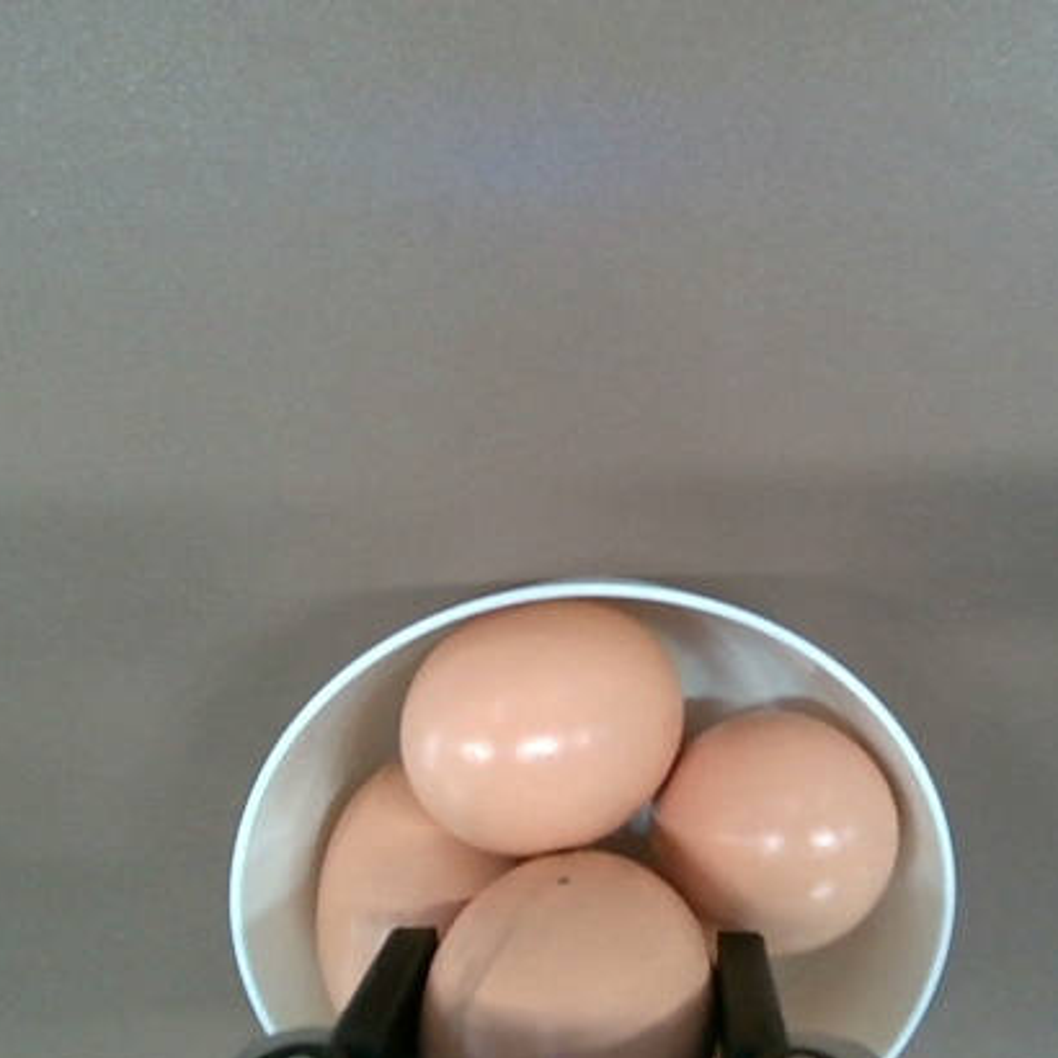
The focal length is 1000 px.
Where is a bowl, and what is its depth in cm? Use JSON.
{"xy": [865, 987], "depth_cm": 17.7}
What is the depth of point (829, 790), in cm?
16.0
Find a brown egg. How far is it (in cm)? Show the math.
Position in the image: (775, 824)
Endpoints: (675, 773), (885, 883)
Apparent size = sqrt((885 - 675)**2 + (883 - 773)**2) = 237 px
True size ~ 3.8 cm
Depth = focal length * true size / apparent size = 1000 * 3.8 / 237 = 16.0 cm
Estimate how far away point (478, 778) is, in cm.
14.8
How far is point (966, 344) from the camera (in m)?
0.180
